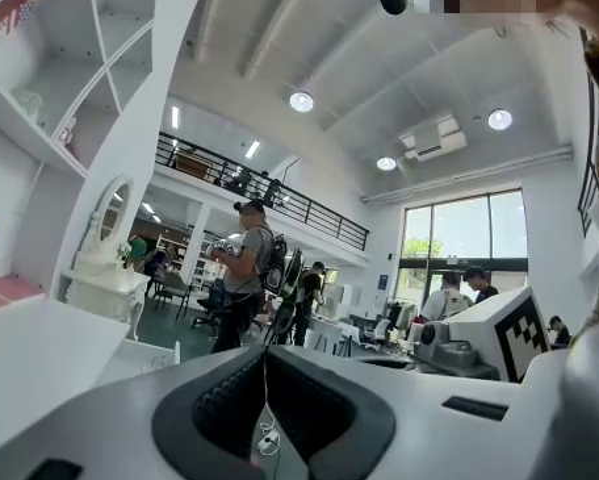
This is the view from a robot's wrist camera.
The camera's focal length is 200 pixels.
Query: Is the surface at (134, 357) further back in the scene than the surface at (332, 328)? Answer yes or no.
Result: no
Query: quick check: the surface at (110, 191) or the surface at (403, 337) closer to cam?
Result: surface at (110, 191)
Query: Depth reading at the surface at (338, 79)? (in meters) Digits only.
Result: 4.16
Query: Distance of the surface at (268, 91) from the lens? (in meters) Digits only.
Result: 4.73
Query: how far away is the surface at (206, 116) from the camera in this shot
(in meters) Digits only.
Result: 4.43
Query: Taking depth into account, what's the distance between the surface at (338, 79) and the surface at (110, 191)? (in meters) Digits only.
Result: 5.26
